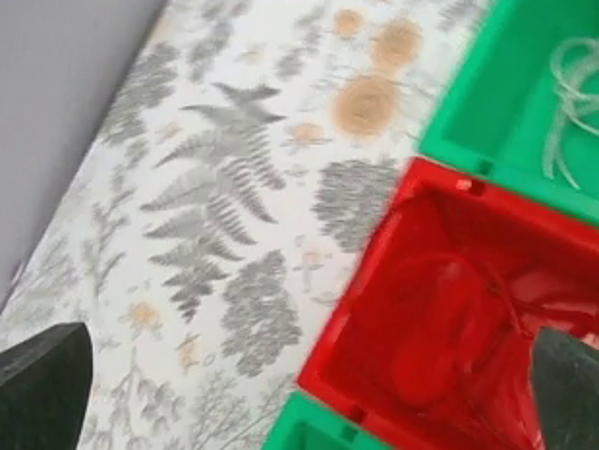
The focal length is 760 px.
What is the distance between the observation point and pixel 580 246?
0.308 m

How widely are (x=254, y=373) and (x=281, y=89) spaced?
17.8 centimetres

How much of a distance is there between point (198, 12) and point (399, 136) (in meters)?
0.182

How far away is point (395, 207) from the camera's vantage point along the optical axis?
343 mm

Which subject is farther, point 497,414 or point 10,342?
point 10,342

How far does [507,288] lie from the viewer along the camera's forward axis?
387 mm

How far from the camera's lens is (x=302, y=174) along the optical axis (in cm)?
46.3

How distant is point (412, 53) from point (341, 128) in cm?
6.1

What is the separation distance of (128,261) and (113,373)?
0.074 m

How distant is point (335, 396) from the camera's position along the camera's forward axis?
0.335 metres

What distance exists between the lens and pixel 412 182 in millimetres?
345

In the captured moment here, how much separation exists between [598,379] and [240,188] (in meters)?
0.377

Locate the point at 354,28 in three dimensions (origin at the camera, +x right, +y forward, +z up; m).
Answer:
(0.034, 0.472, 0.121)

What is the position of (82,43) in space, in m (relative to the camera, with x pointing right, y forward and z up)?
(-0.143, 0.507, 0.119)

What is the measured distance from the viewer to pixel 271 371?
0.439 metres

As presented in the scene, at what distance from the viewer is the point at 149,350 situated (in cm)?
47.9

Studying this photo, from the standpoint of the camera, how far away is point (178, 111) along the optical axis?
516mm

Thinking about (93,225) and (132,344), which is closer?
(132,344)

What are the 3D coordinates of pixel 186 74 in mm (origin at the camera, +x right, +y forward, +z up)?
(-76, 521, 102)

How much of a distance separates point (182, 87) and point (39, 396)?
1.361 feet

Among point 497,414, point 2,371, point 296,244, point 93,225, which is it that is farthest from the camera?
point 93,225

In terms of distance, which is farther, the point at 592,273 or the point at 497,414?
the point at 497,414

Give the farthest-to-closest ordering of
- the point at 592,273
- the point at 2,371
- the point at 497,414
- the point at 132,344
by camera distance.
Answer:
the point at 132,344 > the point at 497,414 > the point at 592,273 > the point at 2,371
